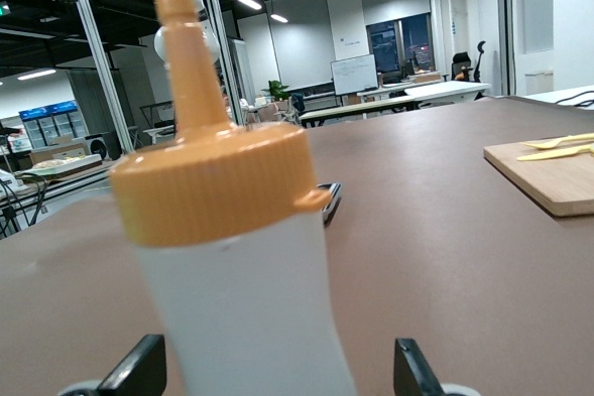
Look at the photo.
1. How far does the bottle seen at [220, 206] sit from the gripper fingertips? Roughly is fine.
The gap between the jaw tips and the bottle seen at [220, 206] is about 4 in.
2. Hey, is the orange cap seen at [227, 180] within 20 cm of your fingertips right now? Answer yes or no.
Yes.
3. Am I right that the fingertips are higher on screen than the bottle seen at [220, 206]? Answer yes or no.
No.
